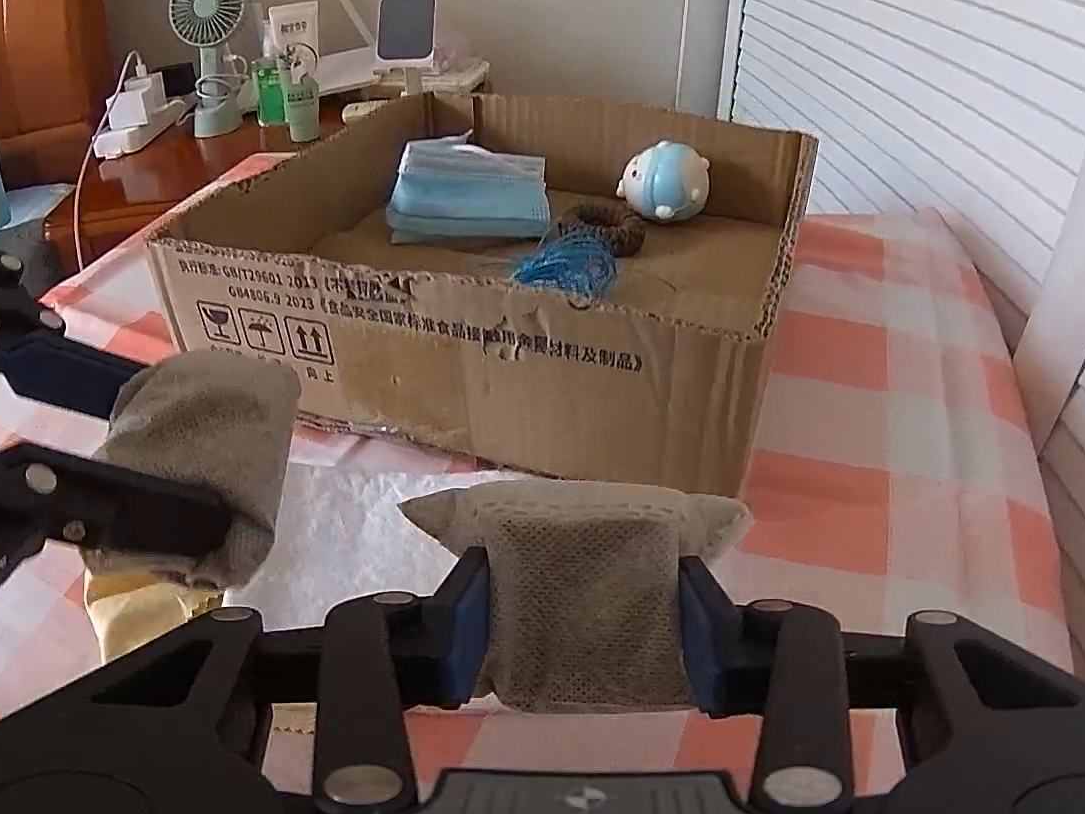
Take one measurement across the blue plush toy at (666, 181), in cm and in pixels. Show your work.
Real size ≈ 4.9 cm
Endpoints: (633, 156), (702, 208)
Size in pixels = √((702 − 633)² + (208 − 156)²) = 86 px
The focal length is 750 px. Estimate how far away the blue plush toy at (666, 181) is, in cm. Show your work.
Depth = focal length × real size / size in pixels = 750 × 4.9 / 86 = 42.7 cm
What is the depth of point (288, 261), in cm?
24.9
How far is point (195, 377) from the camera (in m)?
0.164
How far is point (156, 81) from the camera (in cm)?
75.4
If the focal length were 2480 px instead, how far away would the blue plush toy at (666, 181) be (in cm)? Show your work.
Depth = focal length × real size / size in pixels = 2480 × 4.9 / 86 = 141.3 cm
